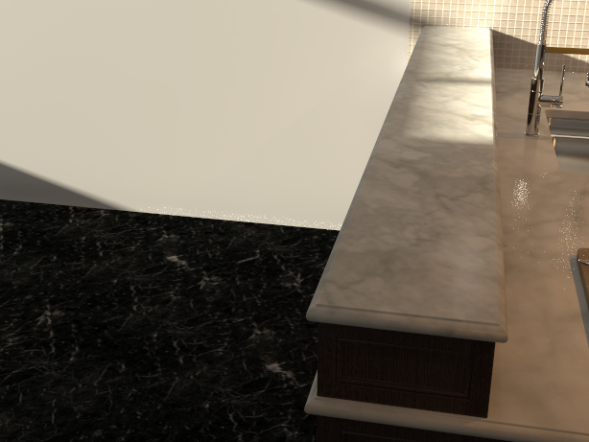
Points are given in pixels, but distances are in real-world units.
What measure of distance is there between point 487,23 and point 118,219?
7.12 ft

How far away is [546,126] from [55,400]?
6.65 ft

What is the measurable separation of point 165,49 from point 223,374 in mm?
1862

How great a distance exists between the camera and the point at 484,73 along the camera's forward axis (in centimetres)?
305

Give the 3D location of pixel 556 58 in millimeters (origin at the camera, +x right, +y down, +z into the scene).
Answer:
(1218, -757, 3918)

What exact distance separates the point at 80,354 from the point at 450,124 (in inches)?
69.1

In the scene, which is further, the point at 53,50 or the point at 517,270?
the point at 53,50

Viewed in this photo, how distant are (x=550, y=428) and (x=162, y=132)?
3.36 meters

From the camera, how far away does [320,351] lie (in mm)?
1459

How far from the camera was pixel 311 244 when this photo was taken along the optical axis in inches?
169

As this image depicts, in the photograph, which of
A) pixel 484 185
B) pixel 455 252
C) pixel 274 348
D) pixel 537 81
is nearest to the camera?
pixel 455 252

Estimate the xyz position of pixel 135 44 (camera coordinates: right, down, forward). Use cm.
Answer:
(-82, -91, 432)

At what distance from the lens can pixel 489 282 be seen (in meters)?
1.50

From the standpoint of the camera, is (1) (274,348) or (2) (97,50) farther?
(2) (97,50)

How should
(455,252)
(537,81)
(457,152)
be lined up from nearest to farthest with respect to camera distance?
1. (455,252)
2. (457,152)
3. (537,81)

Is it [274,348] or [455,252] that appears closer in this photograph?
[455,252]

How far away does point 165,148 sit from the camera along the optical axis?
4.51 meters

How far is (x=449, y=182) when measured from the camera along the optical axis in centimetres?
198

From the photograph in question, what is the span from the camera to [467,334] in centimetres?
137

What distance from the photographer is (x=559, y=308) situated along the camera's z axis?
1802 millimetres

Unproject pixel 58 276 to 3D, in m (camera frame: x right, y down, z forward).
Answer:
(-1.10, 0.26, 3.94)

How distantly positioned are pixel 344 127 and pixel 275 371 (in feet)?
4.93

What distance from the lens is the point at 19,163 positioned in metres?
4.72
